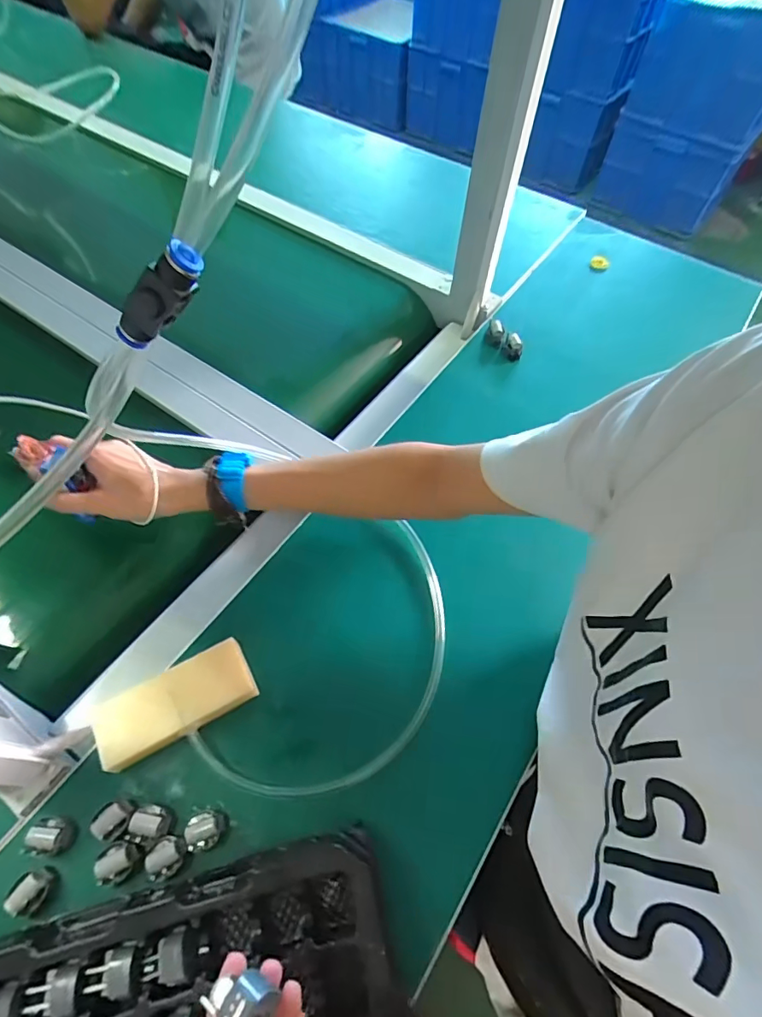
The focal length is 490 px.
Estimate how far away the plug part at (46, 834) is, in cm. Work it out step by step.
Edges: (23, 836), (76, 836)
True size ≈ 3.8 cm
Size in the image = 76 - 23 = 53 px
Distance from the camera = focal length × true size / size in the image = 490 × 3.8 / 53 = 35.1 cm
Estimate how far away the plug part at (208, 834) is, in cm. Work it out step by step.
Edges: (183, 832), (226, 832)
True size ≈ 3.2 cm
Size in the image = 226 - 183 = 43 px
Distance from the camera = focal length × true size / size in the image = 490 × 3.2 / 43 = 36.5 cm
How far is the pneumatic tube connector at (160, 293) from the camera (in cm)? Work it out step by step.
Edges: (193, 250), (127, 344)
True size ≈ 4.6 cm
Size in the image = √((193 - 127)² + (344 - 250)²) = 115 px
Distance from the camera = focal length × true size / size in the image = 490 × 4.6 / 115 = 19.6 cm
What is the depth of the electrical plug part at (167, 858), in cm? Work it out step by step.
Edges: (167, 835), (166, 879)
True size ≈ 3.1 cm
Size in the image = √((167 - 166)² + (879 - 835)²) = 44 px
Distance from the camera = focal length × true size / size in the image = 490 × 3.1 / 44 = 34.5 cm
